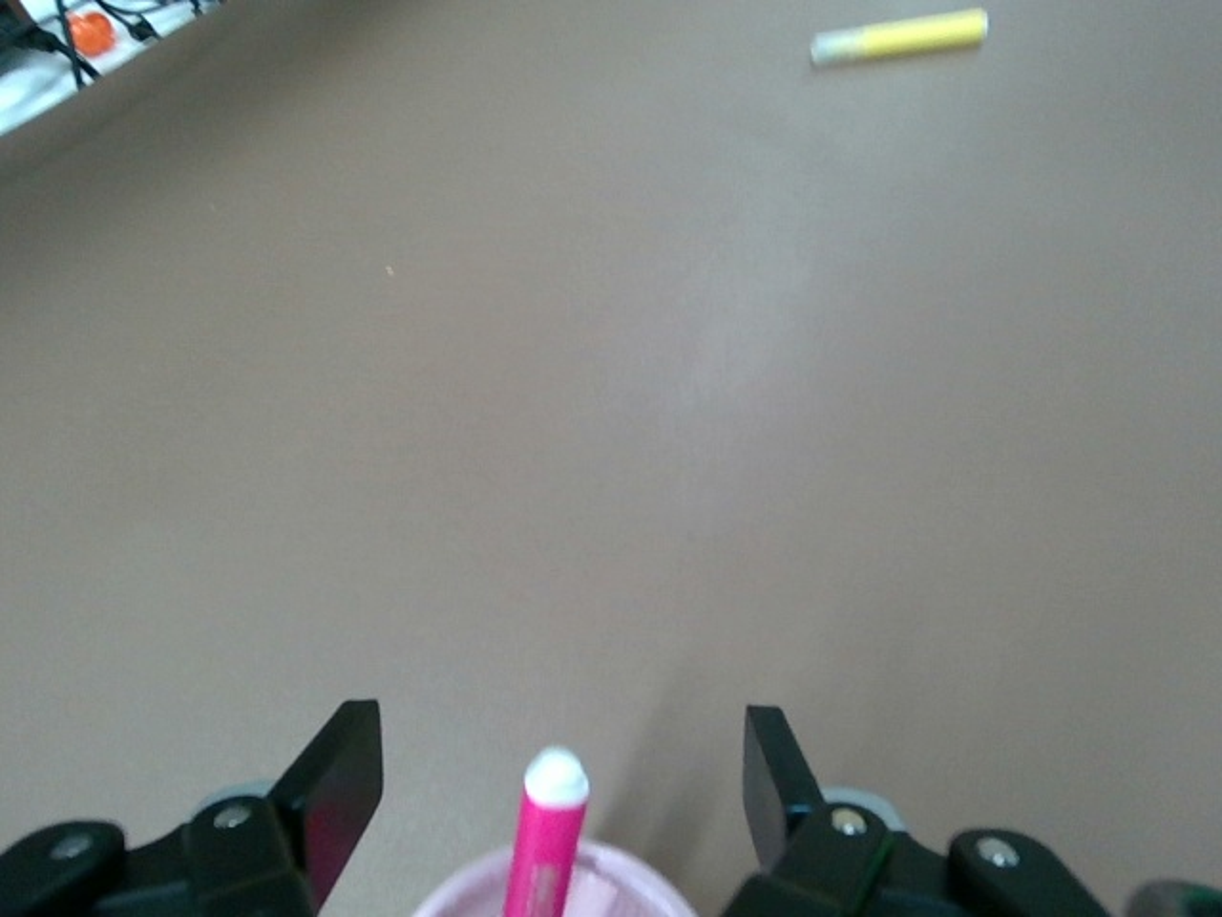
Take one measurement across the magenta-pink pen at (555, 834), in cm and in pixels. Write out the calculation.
Actual span ≈ 1.5 cm
Edges: (518, 829), (576, 838)
Apparent span = √((576 − 518)² + (838 − 829)²) = 59 px
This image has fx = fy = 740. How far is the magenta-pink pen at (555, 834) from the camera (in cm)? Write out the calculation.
Depth = focal length × actual span ÷ apparent span = 740 × 1.5 ÷ 59 = 18.8 cm
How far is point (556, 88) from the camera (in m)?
0.517
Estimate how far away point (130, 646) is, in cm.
32.6
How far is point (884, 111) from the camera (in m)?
0.498
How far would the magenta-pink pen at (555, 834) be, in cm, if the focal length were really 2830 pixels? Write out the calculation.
Depth = focal length × actual span ÷ apparent span = 2830 × 1.5 ÷ 59 = 71.9 cm
